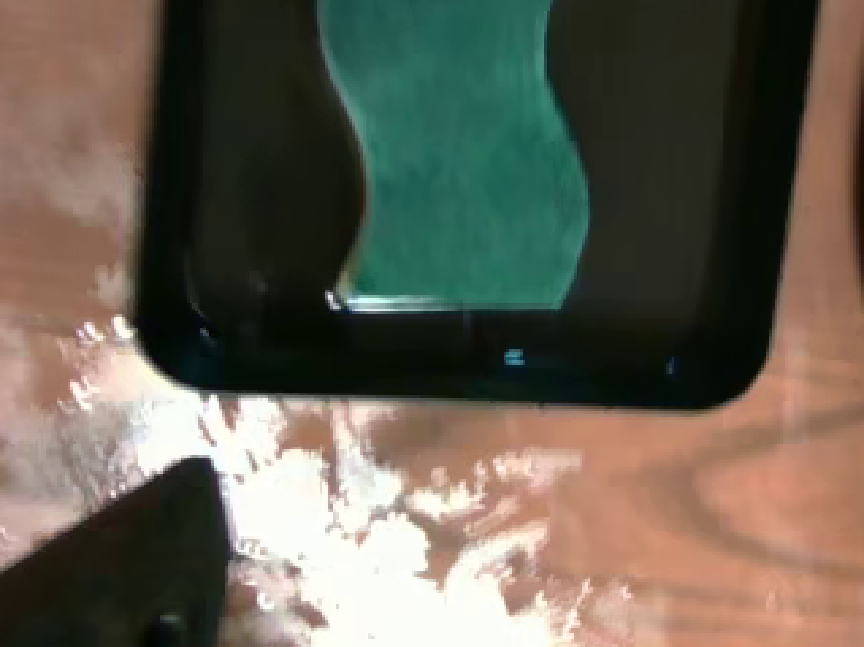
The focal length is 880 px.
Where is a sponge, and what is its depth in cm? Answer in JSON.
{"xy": [456, 101], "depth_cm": 26.7}
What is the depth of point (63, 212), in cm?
25.7
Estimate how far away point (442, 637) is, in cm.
30.3
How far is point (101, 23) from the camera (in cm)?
25.3
